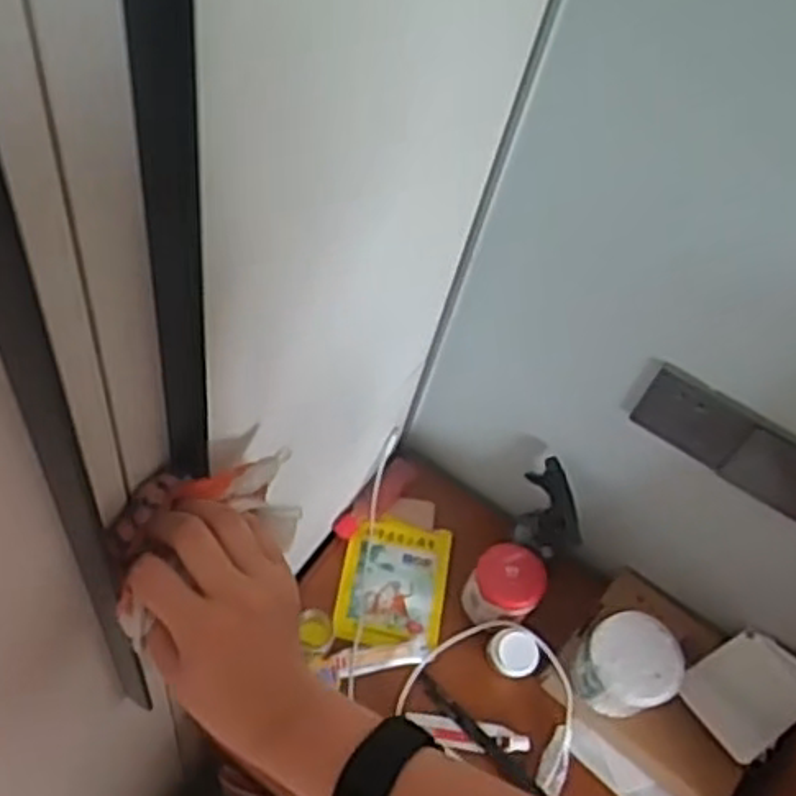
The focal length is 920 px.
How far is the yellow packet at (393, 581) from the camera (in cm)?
100.4
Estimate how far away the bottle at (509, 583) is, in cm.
96.1
